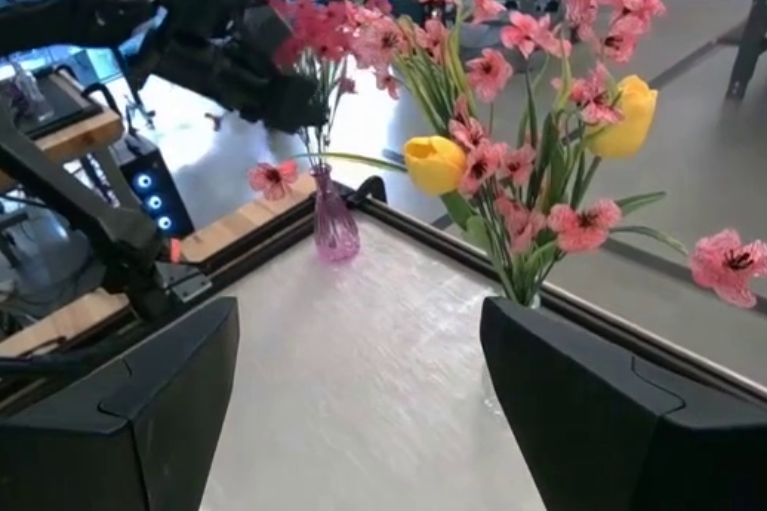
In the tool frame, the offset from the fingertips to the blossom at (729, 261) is 174 millimetres right, 30 millimetres down and 106 millimetres forward.
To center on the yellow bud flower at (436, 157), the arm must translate right.
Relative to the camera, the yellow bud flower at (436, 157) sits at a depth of 273 millimetres.
